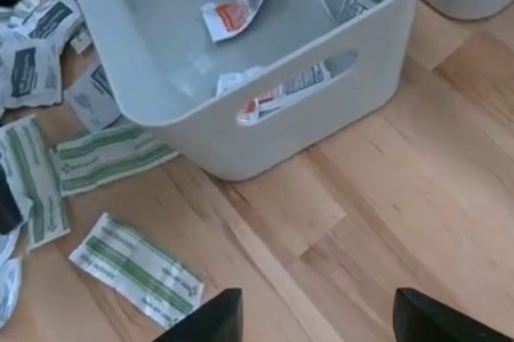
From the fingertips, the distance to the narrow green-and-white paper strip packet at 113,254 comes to 17.3 centimetres.
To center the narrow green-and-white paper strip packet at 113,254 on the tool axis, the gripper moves 10.8 centimetres to the left and 4.4 centimetres down.
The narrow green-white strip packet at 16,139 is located 26.4 centimetres from the end effector's fingertips.
